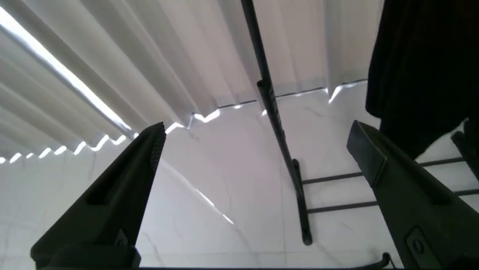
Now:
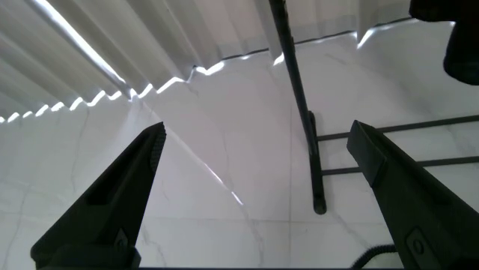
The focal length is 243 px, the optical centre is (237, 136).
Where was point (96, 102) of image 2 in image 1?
[100, 146]
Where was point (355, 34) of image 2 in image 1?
[326, 89]
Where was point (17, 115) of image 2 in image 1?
[20, 155]
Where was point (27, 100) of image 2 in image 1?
[30, 143]
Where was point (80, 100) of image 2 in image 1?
[83, 144]
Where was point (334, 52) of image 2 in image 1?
[311, 104]
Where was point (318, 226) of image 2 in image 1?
[307, 255]
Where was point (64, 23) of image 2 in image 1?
[80, 85]
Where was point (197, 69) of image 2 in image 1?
[195, 116]
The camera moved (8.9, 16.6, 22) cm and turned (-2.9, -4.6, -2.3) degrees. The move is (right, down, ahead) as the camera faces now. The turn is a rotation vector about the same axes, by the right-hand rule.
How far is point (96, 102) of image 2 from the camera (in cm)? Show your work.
Same point in image 1: (100, 146)
Lens distortion: small
With the camera's turn undone = (100, 146) rotated by (2.9, 4.6, 2.3) degrees = (125, 129)
Parallax in x = 125 - 96 = 29 px
Pixels from centre = 125 - 237 = -112 px
Depth = (focal length · move right - pixels from centre · move ahead) / parallax = (243 · 8.9 - (-112) · 22) / 29 = (2162.7 - (-2464)) / 29 = 4626.7 / 29 = 159.5 cm
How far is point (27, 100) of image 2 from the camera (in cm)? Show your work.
Same point in image 1: (30, 143)
Lens distortion: small
With the camera's turn undone = (30, 143) rotated by (2.9, 4.6, 2.3) degrees = (62, 123)
Parallax in x = 62 - 27 = 35 px
Pixels from centre = 62 - 237 = -175 px
Depth = (focal length · move right - pixels from centre · move ahead) / parallax = (243 · 8.9 - (-175) · 22) / 35 = (2162.7 - (-3850)) / 35 = 6012.7 / 35 = 171.8 cm
